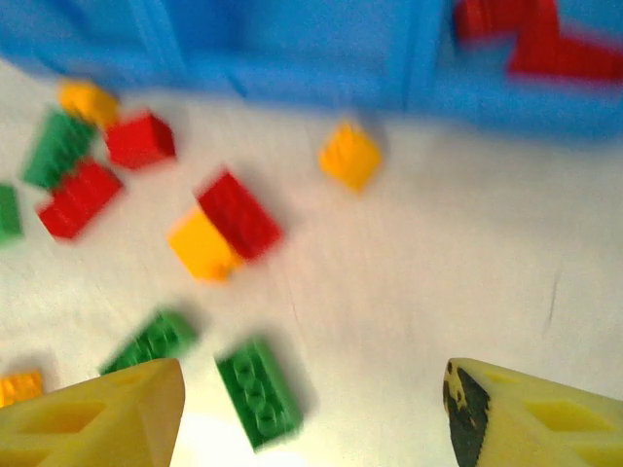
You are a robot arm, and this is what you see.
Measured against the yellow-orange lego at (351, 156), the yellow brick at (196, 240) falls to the left in the image.
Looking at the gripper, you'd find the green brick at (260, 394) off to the left in this shot.
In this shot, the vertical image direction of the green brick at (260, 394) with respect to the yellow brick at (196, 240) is down.
